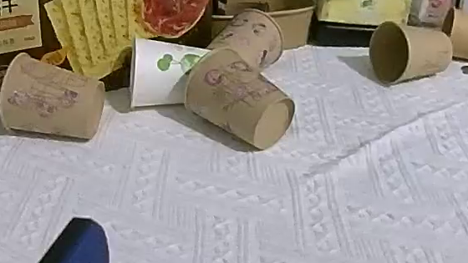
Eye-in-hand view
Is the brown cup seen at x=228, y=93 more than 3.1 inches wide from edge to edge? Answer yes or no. no
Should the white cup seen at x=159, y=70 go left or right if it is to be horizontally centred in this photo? right
